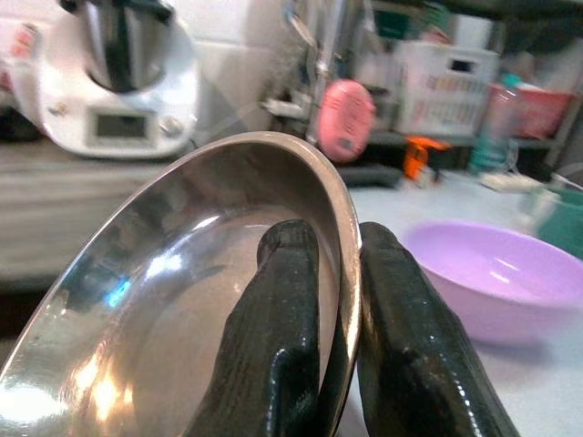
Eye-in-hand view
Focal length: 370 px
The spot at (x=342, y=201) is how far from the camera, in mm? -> 98 mm
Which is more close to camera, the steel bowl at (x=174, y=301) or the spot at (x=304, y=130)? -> the steel bowl at (x=174, y=301)
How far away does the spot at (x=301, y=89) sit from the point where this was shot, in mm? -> 816 mm
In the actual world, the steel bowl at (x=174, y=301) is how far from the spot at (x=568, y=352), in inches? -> 11.9 in
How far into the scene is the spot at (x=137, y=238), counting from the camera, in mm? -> 184 mm
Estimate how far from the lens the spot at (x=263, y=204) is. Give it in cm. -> 16.4 cm
